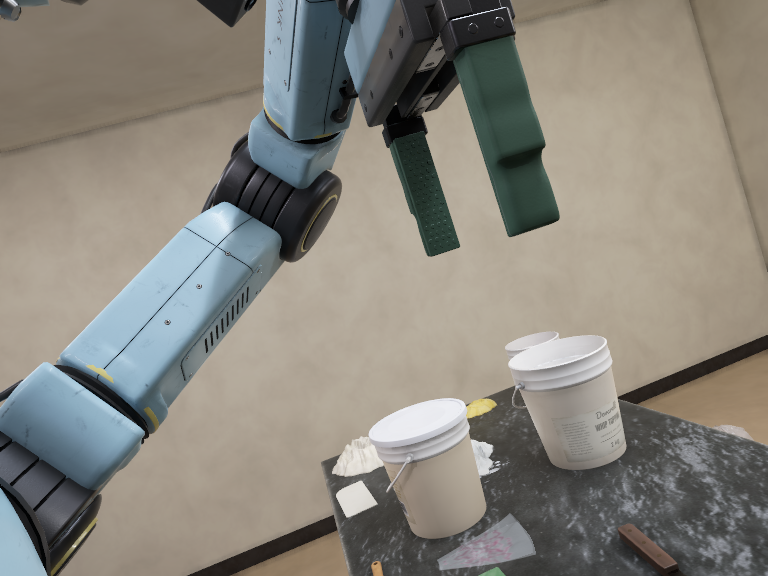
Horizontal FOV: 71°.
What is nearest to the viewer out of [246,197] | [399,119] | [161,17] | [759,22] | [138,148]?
[399,119]

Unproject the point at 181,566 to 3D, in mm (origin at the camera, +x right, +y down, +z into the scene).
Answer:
(-1111, 1527, 2935)

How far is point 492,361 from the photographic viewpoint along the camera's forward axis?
3297mm

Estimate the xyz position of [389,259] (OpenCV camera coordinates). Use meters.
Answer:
(0.033, -0.169, 3.179)

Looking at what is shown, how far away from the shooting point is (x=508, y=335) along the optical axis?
3320mm

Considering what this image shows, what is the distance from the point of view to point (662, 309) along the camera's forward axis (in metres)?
3.531

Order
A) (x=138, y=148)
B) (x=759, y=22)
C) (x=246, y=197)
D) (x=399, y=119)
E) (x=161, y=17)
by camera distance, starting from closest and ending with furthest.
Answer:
1. (x=399, y=119)
2. (x=246, y=197)
3. (x=161, y=17)
4. (x=138, y=148)
5. (x=759, y=22)

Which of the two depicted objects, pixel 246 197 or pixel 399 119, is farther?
pixel 246 197

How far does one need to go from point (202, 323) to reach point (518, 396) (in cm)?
137.0

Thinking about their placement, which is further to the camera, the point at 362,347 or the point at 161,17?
the point at 362,347

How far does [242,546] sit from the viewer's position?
9.836ft

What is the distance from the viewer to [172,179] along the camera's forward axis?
2.949m

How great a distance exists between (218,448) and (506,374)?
5.742 ft

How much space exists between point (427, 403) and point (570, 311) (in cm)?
252.3

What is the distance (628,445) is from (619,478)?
0.439 ft

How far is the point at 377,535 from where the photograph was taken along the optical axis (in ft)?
3.513

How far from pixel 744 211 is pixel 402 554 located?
3764 millimetres

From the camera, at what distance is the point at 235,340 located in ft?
9.854

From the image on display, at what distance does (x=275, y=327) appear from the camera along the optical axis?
9.996 ft

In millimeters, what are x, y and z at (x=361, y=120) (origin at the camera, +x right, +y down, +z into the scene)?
(-133, -988, 3156)

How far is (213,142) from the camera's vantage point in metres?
2.993

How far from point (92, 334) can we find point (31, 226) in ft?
9.716

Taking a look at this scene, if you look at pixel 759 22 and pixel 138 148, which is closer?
pixel 138 148
